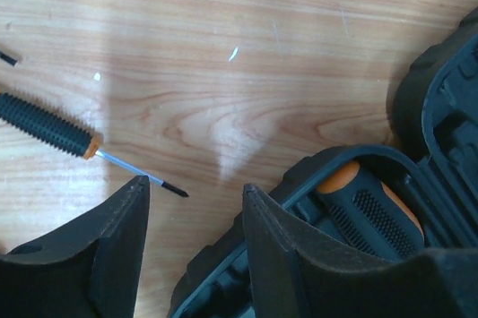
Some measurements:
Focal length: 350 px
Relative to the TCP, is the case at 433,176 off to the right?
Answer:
Yes
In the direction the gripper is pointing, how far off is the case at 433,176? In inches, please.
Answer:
0.5 in.
